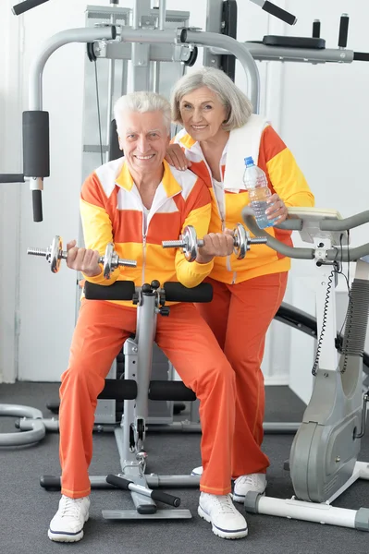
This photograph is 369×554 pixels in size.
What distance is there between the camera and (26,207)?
7.27m

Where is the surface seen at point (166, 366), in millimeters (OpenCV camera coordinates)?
(-83, 399, 6215)

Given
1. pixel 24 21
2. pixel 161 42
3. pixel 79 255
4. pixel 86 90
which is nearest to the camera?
pixel 79 255

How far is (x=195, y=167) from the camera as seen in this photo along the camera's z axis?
15.9 feet

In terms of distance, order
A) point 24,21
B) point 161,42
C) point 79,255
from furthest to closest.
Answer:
point 24,21, point 161,42, point 79,255

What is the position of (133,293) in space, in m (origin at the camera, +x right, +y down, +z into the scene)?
(-0.16, 0.05, 4.33)

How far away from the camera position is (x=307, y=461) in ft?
15.0

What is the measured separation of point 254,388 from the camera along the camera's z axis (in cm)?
491

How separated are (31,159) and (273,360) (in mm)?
3313

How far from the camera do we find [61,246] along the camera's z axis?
4062 mm

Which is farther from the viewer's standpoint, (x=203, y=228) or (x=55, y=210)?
(x=55, y=210)

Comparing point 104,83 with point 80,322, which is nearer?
point 80,322

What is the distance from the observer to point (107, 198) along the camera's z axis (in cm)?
465

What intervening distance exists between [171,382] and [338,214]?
32.9 inches

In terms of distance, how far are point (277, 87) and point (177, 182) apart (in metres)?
2.82

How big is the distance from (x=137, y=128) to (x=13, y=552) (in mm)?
1408

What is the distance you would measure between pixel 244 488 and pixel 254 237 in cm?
106

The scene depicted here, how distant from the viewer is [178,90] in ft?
15.6

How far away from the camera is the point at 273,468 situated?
5.54 meters

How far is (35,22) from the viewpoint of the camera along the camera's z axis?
279 inches

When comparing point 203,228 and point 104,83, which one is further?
point 104,83

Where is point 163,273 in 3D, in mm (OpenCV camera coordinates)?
(-71, -11, 4663)

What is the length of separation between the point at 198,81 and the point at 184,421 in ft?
6.80
